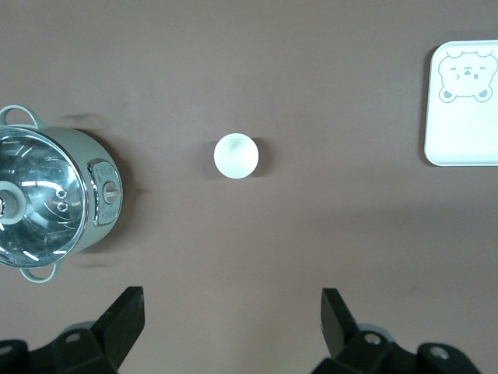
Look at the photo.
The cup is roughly 8 centimetres across.
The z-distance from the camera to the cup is 53 centimetres.
